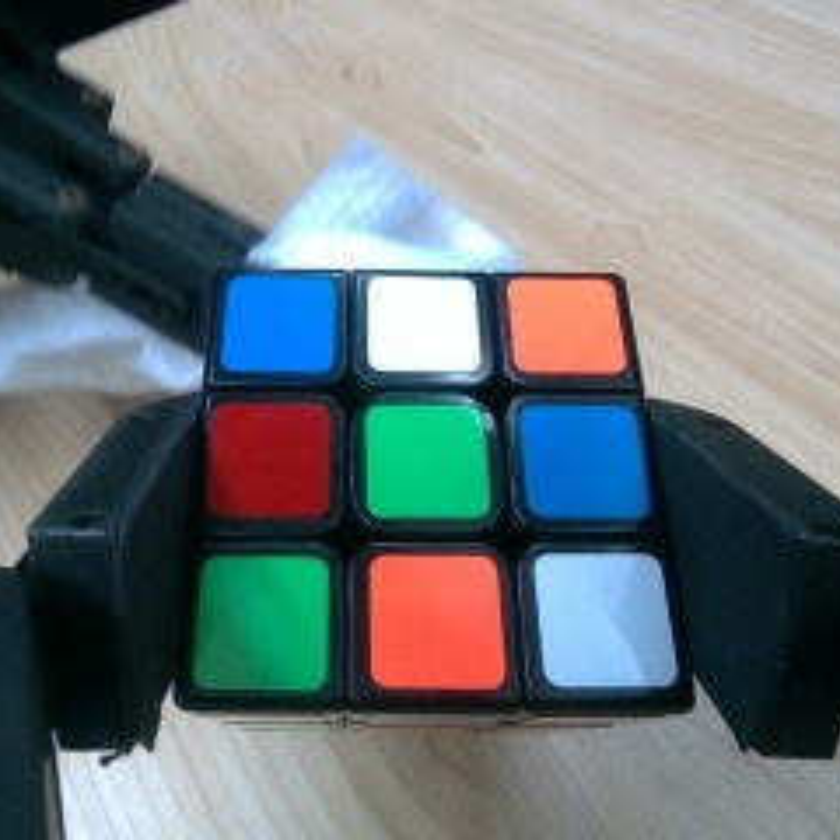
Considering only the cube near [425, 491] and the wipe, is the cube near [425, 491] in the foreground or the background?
the foreground
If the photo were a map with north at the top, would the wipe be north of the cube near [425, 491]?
yes
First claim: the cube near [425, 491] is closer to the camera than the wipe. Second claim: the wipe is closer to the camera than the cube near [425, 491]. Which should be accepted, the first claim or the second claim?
the first claim
